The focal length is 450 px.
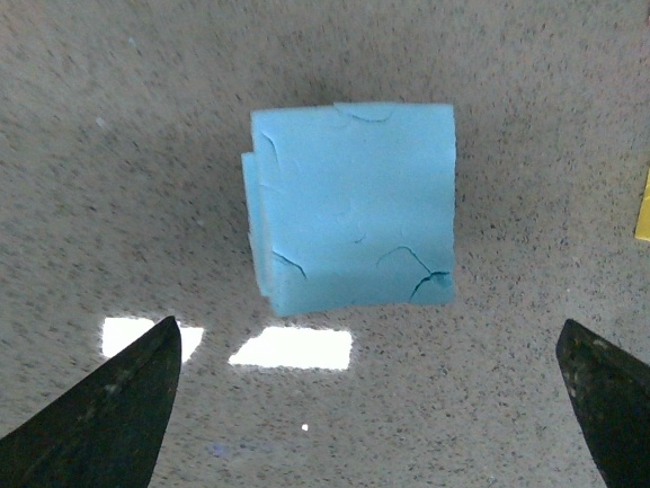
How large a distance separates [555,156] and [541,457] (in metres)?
0.189

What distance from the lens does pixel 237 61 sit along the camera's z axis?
0.792 feet

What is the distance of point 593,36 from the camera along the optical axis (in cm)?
28.1

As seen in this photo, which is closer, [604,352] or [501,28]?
[604,352]

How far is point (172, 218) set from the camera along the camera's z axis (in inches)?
9.36

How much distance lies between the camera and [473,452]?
271 millimetres

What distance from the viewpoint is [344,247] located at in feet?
0.432

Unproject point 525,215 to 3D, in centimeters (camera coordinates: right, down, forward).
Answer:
(12.3, -1.7, 27.5)

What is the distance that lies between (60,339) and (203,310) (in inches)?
2.90

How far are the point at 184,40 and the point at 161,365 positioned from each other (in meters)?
0.202

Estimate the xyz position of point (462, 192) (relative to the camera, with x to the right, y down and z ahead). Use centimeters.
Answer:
(8.1, -3.1, 26.7)

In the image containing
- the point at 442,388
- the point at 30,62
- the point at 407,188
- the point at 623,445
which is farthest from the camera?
the point at 442,388

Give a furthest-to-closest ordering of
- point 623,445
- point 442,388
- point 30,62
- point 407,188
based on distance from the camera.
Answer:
point 442,388
point 30,62
point 407,188
point 623,445

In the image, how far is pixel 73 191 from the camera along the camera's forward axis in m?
0.228

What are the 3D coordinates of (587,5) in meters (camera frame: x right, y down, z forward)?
(0.162, -0.147, 0.279)

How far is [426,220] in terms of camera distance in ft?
0.446

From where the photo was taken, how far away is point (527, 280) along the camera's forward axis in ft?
0.904

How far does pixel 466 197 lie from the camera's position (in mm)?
268

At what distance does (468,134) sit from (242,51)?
0.137m

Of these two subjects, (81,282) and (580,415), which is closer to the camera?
(580,415)

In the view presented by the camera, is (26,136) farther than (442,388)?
No

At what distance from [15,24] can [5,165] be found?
0.069 m

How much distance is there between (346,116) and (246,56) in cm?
13.6
